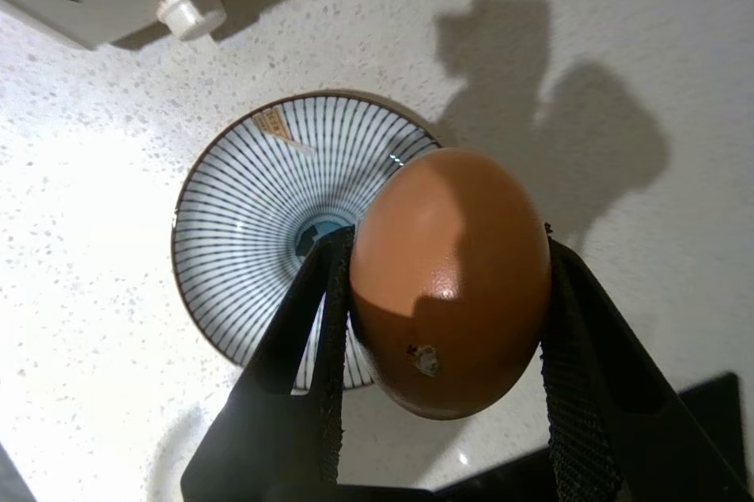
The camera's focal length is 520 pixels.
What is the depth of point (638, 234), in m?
0.340
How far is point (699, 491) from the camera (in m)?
0.070
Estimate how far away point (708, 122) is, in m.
0.329
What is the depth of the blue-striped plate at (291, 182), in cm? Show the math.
Real span ≈ 15.6 cm
Opposite edges: (184, 303), (365, 99)
Span in pixels = √((365 - 184)² + (303 - 99)²) = 273 px
Depth = focal length × real span / span in pixels = 520 × 15.6 / 273 = 29.7 cm
